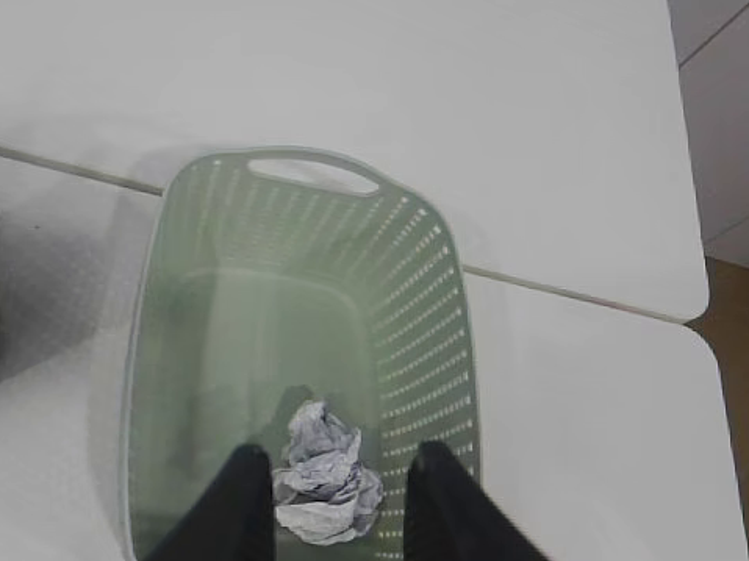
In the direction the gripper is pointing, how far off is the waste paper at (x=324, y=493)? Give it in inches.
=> 7.6 inches
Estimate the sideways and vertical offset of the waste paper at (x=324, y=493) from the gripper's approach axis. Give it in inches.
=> left: 0.1 inches and down: 6.2 inches
